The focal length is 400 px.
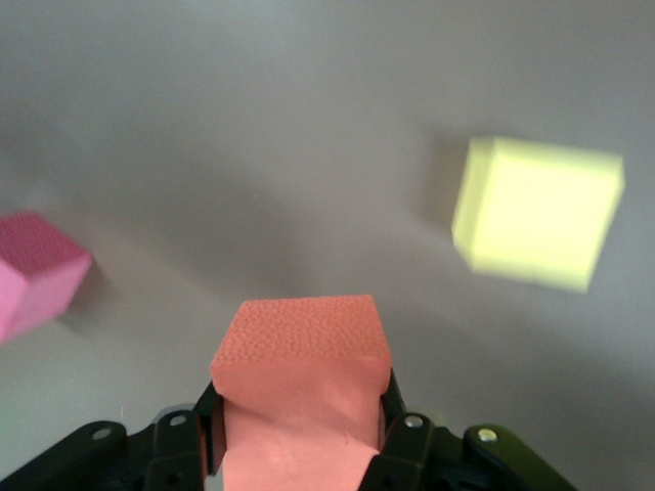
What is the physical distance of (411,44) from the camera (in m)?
0.24

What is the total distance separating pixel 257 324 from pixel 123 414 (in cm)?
26.7

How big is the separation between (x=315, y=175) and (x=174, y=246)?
0.12 m

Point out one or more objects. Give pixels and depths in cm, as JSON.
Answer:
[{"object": "pink-red block", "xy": [36, 271], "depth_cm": 26.5}, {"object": "orange block", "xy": [299, 384], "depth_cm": 13.3}, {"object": "yellow block", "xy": [536, 213], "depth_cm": 20.8}]

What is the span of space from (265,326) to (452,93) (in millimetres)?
186

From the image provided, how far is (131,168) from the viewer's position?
287mm

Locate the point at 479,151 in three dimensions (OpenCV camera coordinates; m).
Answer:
(0.093, -0.061, 0.247)

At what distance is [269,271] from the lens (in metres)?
0.29

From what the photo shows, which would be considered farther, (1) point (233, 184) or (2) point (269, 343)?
(1) point (233, 184)

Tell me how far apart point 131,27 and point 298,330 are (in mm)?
241

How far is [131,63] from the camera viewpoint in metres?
0.27

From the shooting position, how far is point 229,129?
27.1 cm

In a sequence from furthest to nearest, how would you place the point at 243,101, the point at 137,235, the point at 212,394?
the point at 137,235 → the point at 243,101 → the point at 212,394

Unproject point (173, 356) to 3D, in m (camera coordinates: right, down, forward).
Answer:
(-0.129, 0.088, 0.325)

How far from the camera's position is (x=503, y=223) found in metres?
0.21

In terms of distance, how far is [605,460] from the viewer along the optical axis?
0.30 m

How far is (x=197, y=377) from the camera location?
0.33 m

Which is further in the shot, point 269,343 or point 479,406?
point 479,406
